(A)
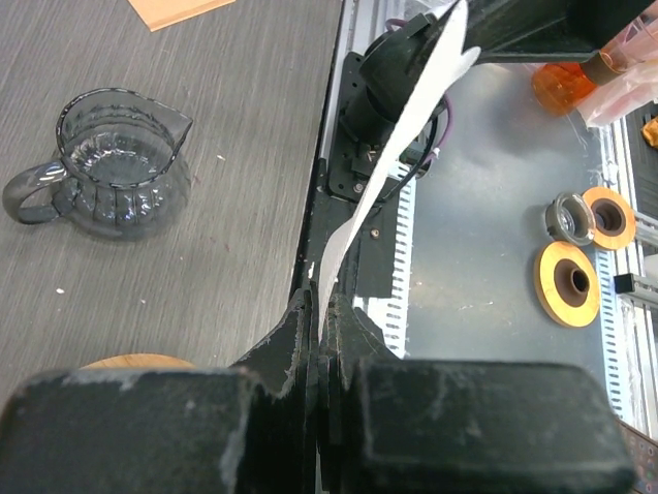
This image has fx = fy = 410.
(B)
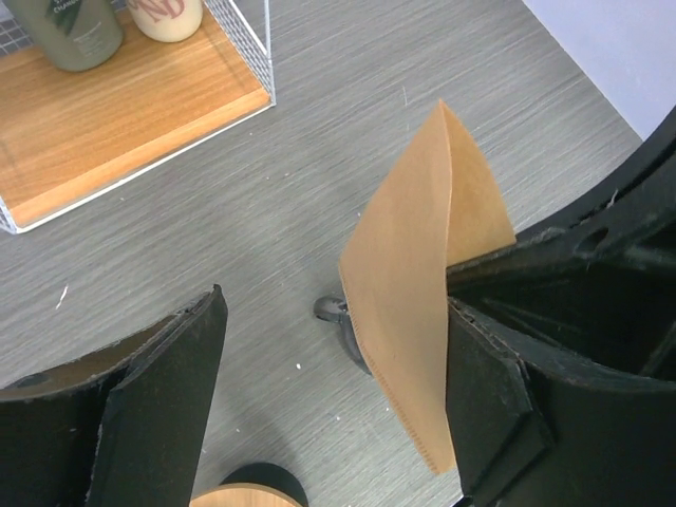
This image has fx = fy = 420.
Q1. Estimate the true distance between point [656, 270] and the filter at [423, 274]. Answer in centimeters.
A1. ~6.5cm

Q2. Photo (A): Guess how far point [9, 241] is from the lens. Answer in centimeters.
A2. ~31.6cm

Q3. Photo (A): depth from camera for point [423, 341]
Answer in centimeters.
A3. ~45.0cm

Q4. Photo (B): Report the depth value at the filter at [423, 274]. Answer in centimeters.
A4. ~14.2cm

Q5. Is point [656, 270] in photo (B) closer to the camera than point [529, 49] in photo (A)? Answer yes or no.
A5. Yes

